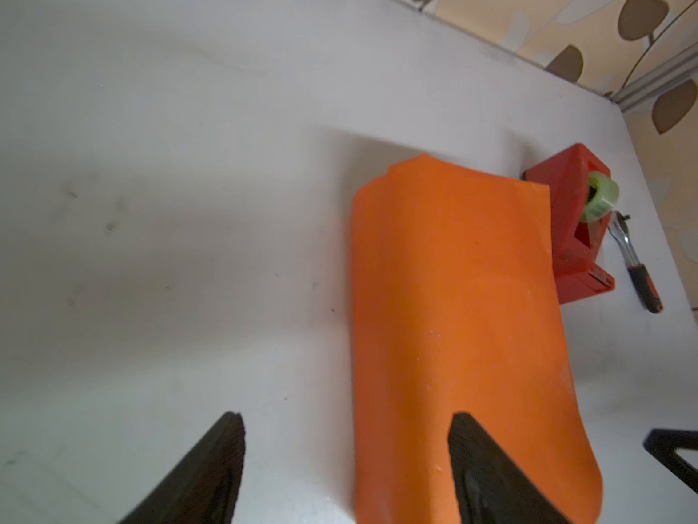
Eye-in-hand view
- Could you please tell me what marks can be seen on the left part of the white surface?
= There are a few small, dark smudges and specks on it.
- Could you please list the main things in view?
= An orange package, a red tape dispenser with a roll of tape, a small tool with a red and black handle, part of a black object at the right edge and two dark gripper fingers are in view on or above a white surface.
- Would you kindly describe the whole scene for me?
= A white tabletop holds a large, smooth orange package, with a red tape dispenser and a small tool with a red and black handle beyond it. The dark tips of a gripper reach in from the bottom edge, and a patterned beige surface is visible in the upper right.
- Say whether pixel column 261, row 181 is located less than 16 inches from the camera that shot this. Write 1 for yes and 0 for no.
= 1
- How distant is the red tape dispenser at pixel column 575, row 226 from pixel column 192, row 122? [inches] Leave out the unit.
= 13.7
